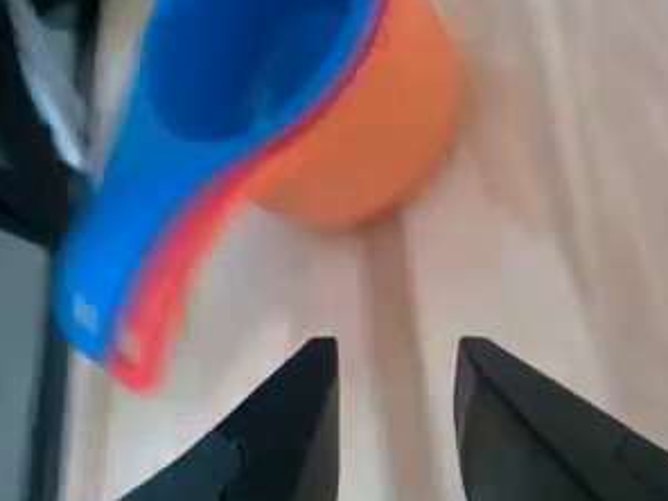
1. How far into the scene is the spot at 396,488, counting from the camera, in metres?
about 0.183 m
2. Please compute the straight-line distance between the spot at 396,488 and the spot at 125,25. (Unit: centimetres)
about 23.7 cm
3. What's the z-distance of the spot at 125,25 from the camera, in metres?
about 0.322 m
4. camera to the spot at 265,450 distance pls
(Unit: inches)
about 2.8 in
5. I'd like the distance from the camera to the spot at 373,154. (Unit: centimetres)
about 19.3 cm
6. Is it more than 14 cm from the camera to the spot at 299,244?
yes
